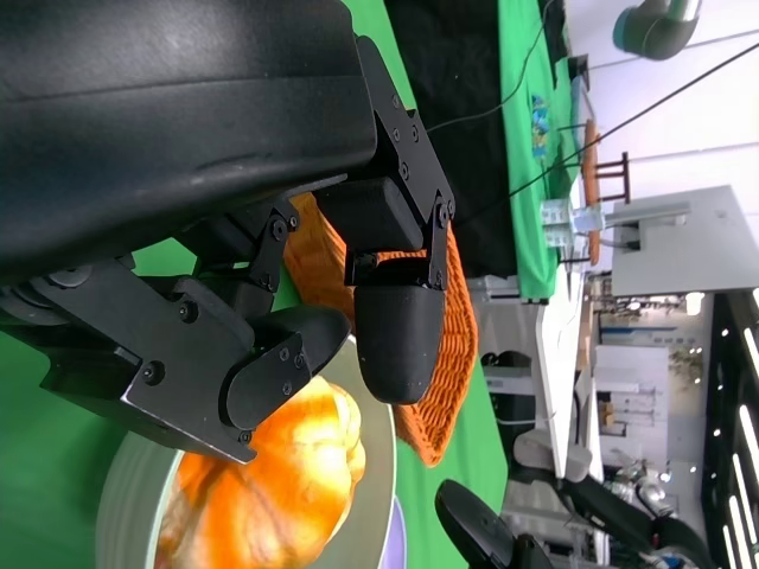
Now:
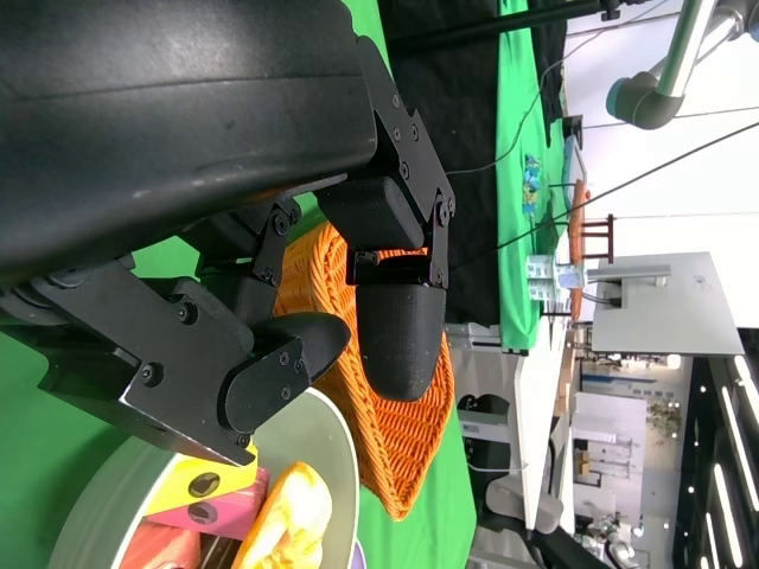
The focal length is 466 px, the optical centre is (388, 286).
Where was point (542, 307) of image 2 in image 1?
[559, 254]
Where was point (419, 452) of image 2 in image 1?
[447, 399]
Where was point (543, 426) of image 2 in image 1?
[567, 377]
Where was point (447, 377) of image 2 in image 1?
[470, 323]
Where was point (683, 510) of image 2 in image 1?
[710, 453]
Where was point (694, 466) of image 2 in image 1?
[719, 409]
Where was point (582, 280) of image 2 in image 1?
[600, 221]
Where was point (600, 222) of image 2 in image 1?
[614, 162]
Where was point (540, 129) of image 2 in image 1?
[545, 68]
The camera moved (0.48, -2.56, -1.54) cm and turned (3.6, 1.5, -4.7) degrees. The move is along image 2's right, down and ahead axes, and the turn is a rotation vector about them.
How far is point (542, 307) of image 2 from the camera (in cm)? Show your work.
Match in image 1: (559, 254)
Lens distortion: small
With the camera's turn undone = (559, 254) rotated by (-3.6, -1.5, 4.7) degrees = (546, 297)
Parallax in y = 297 - 307 = -10 px
Pixels from centre = 297 - 286 = 11 px
Depth = (focal length * move down - pixels from centre * move ahead) / parallax = (466 * (-2.56) - 11 * (-1.54)) / (-10) = (-1192.96 - (-16.94)) / (-10) = -1176.02 / (-10) = 117.6 cm
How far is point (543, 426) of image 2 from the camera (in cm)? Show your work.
Match in image 1: (567, 377)
Lens distortion: small
With the camera's turn undone = (567, 377) rotated by (-3.6, -1.5, 4.7) degrees = (546, 421)
Parallax in y = 421 - 426 = -5 px, too small to triangulate
Estimated depth: about 149.6 cm
